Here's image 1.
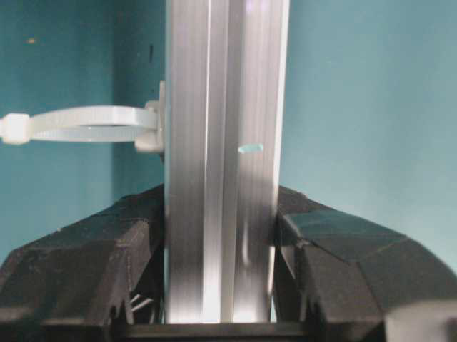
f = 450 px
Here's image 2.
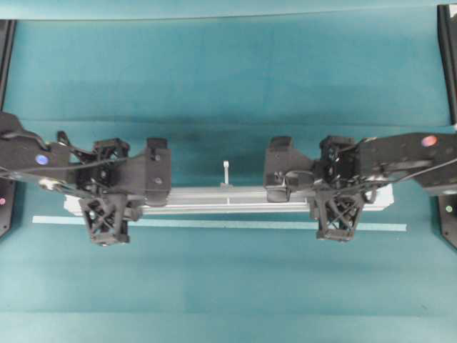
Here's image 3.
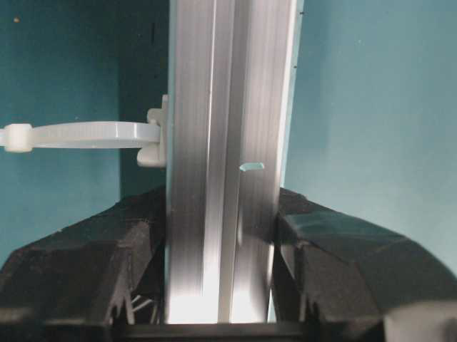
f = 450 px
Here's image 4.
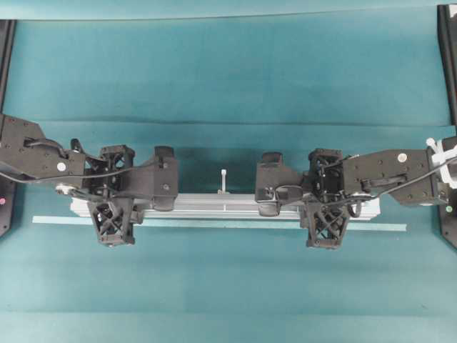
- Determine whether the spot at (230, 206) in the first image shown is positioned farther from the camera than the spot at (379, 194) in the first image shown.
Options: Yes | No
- No
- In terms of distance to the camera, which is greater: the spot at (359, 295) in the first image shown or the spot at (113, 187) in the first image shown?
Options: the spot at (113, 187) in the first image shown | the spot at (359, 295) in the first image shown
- the spot at (113, 187) in the first image shown
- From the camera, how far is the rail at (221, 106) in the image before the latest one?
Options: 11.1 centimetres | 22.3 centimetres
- 11.1 centimetres
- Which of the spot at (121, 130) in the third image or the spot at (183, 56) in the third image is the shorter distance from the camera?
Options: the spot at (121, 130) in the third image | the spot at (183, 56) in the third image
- the spot at (183, 56) in the third image
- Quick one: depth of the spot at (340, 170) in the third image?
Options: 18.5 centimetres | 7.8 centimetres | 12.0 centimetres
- 18.5 centimetres
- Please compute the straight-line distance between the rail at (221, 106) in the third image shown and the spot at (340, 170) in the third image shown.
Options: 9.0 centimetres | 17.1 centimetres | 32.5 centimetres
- 9.0 centimetres
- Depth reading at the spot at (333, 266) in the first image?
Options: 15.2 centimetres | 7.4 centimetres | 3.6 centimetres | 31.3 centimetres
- 7.4 centimetres
